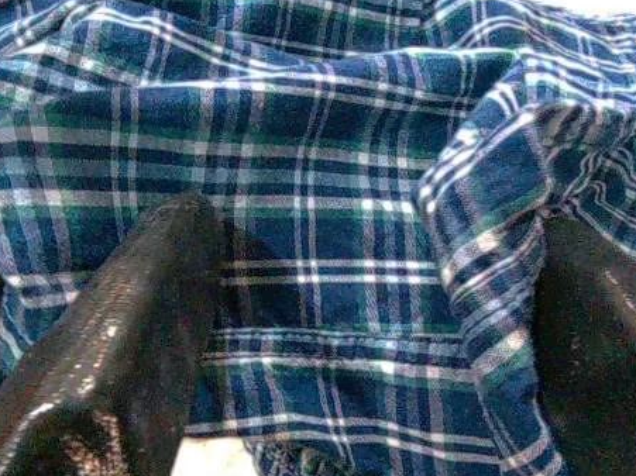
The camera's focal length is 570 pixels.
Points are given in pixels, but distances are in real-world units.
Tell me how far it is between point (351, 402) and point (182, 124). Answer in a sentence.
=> The estimated distance from point (182, 124) to point (351, 402) is 5.7 cm.
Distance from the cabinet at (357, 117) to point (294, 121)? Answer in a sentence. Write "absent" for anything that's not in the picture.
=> absent
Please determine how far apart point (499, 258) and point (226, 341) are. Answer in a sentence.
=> The Euclidean distance from point (499, 258) to point (226, 341) measures 4.8 cm.
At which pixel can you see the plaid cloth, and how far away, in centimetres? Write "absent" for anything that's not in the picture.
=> (333, 178), 10.9 cm
